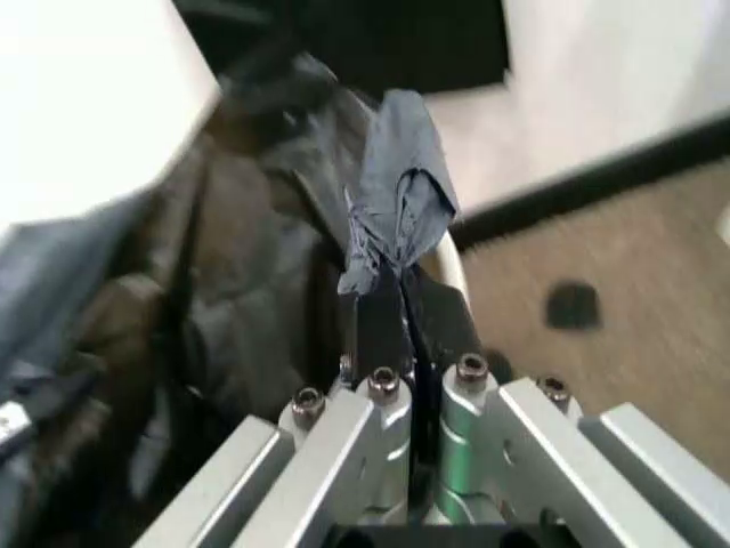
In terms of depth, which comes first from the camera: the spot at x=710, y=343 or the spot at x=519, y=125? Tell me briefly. That would be the spot at x=710, y=343.
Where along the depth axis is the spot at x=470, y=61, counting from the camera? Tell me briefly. Somewhere near 37.2 cm.
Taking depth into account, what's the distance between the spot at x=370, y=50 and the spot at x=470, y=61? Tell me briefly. It comes to 10.7 cm.
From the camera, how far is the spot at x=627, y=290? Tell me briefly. That's 42.9 cm.
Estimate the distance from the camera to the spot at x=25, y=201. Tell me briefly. The camera is 54.8 cm from the spot at x=25, y=201.
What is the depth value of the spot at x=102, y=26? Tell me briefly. 41.6 cm from the camera.
